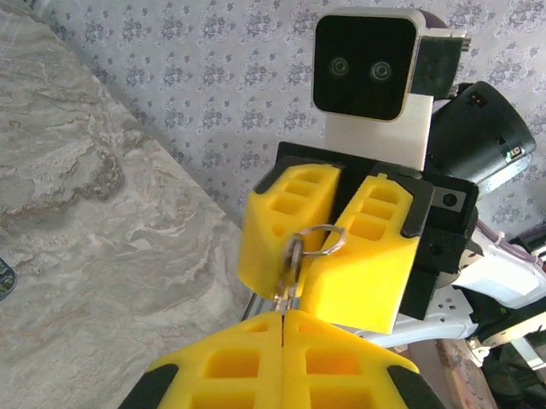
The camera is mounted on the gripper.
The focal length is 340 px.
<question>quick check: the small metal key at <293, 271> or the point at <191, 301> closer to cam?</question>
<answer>The small metal key at <293, 271> is closer to the camera.</answer>
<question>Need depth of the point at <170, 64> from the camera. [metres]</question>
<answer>About 0.676 meters.</answer>
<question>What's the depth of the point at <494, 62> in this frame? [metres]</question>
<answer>Looks like 0.558 meters.</answer>
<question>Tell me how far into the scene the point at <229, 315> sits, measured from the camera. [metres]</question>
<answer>0.544 meters.</answer>
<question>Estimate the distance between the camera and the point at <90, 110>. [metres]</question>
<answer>Roughly 0.583 meters from the viewpoint.</answer>
